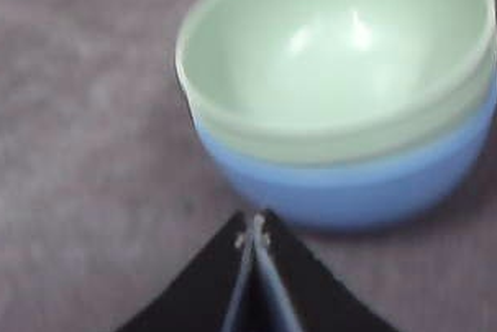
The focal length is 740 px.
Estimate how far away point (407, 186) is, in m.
0.287
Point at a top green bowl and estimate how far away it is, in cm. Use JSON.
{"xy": [345, 48], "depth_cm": 38.5}
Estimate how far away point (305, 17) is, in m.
0.387
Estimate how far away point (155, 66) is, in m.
0.492
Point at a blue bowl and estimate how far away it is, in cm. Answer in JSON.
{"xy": [378, 193], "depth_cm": 28.6}
